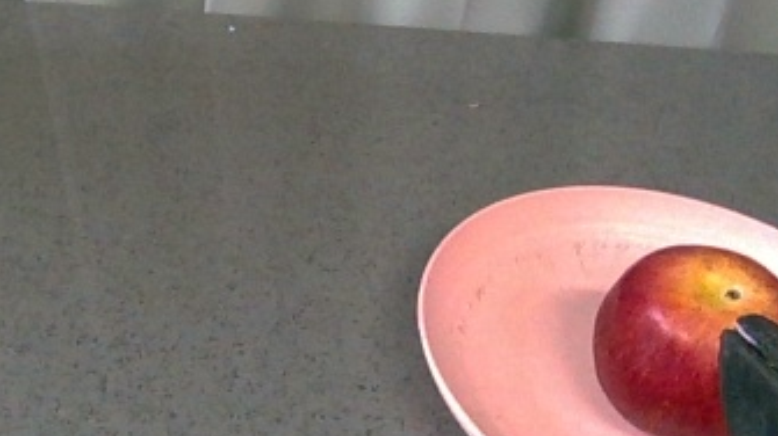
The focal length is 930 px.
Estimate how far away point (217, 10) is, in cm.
75.4
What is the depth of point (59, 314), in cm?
45.0
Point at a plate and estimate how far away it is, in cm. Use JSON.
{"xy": [521, 272], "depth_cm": 47.2}
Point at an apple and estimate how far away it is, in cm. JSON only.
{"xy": [665, 314], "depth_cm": 36.0}
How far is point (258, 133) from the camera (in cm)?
59.9
